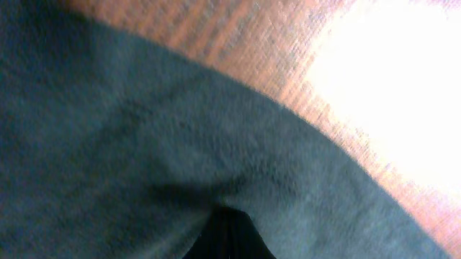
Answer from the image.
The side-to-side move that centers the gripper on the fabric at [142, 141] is 3.1 centimeters left.
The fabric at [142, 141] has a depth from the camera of 8.5 centimeters.
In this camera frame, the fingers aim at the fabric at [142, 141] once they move up.
